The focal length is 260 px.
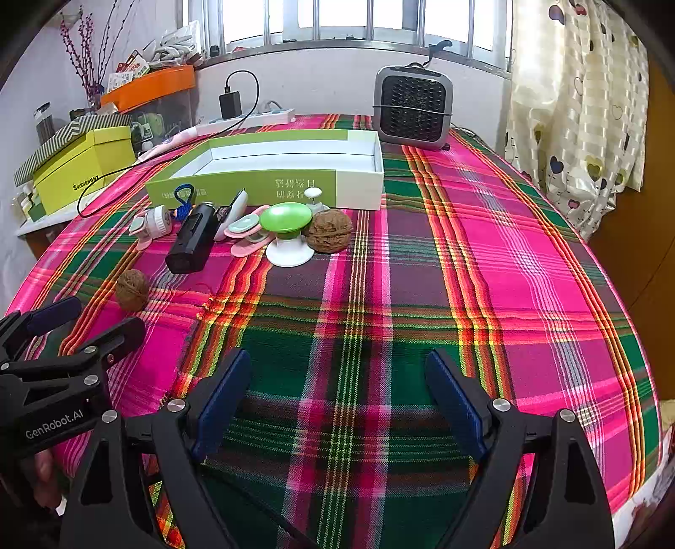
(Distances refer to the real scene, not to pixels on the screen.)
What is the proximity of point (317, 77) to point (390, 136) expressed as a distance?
15.91 inches

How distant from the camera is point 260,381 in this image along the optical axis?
0.367 ft

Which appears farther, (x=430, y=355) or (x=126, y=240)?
(x=126, y=240)

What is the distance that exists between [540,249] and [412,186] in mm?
147

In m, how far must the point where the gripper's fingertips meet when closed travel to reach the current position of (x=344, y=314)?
0.022

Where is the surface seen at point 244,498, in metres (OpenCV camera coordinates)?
(-0.037, 0.087, 0.074)

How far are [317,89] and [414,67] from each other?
397 mm

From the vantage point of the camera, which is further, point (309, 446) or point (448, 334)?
point (448, 334)

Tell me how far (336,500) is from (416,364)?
7.4 cm

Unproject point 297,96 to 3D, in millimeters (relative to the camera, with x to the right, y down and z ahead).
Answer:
(-105, -515, 576)

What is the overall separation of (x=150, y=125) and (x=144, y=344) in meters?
0.679

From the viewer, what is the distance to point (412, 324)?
5.29 inches

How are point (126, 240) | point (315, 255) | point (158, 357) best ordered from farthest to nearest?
point (126, 240) → point (315, 255) → point (158, 357)

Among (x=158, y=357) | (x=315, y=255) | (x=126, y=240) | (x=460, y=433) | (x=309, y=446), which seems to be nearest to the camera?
(x=460, y=433)

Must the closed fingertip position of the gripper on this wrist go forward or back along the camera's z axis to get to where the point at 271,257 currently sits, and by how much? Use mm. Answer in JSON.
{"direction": "forward", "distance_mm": 41}

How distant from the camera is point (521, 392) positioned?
101 mm

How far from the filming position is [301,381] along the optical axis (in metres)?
0.112

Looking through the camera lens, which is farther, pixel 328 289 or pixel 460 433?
pixel 328 289

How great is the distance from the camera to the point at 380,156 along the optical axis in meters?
0.214

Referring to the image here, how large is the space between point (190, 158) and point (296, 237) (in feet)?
0.783

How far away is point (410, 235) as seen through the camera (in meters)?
0.192

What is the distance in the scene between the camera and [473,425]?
0.208 feet

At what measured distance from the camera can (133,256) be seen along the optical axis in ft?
0.589

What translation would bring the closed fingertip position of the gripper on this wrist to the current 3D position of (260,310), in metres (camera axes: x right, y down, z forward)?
(-0.043, -0.021, 0.012)

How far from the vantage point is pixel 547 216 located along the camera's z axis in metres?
0.234

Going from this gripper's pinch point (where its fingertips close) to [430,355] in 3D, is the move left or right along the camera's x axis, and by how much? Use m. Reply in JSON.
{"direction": "right", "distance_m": 0.042}

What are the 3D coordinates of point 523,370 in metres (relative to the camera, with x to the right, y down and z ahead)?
(0.103, 0.048, 0.110)
